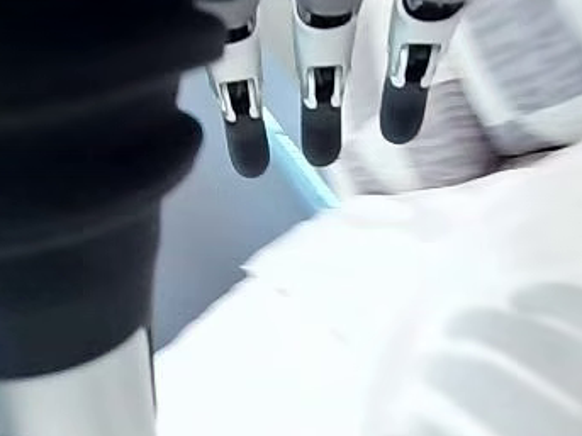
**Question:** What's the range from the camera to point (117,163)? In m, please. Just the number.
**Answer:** 0.059

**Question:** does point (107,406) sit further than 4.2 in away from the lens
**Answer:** no

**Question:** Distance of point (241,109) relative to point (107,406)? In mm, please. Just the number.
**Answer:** 131

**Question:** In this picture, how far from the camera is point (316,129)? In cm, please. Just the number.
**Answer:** 20.3

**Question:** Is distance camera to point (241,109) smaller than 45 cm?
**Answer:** yes

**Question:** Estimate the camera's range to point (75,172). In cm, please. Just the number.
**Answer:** 5.7

